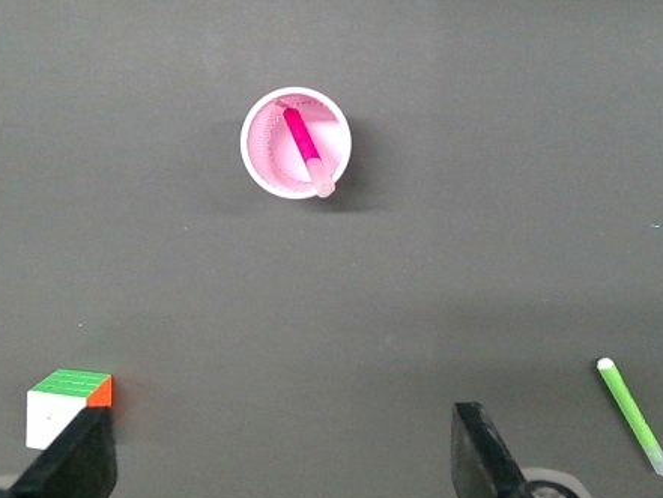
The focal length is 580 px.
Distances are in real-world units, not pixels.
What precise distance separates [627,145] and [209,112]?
1.303 feet

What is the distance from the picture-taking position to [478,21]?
1.738ft

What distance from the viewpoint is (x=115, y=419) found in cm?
63.1

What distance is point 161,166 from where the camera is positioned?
1.893ft

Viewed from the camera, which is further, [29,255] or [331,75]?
[29,255]

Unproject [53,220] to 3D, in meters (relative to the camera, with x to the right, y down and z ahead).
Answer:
(-0.288, -0.030, 0.596)

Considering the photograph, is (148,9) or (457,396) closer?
(148,9)

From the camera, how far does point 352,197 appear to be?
22.37 inches

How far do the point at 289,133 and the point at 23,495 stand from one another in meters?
0.462

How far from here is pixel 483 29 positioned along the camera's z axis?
53.1cm

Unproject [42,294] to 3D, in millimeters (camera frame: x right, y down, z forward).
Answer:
(-306, 48, 611)

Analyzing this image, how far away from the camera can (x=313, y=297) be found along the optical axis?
58.9cm

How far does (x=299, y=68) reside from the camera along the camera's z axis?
550 mm

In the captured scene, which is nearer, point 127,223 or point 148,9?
point 148,9

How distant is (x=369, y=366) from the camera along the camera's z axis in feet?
1.961

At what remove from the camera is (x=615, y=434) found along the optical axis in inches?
23.24

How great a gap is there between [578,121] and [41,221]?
0.542 m

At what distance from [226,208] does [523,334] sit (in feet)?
1.048

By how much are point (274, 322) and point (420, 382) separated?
160mm

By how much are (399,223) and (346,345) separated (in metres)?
0.135

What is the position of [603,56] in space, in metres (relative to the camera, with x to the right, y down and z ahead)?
(0.249, -0.176, 0.527)
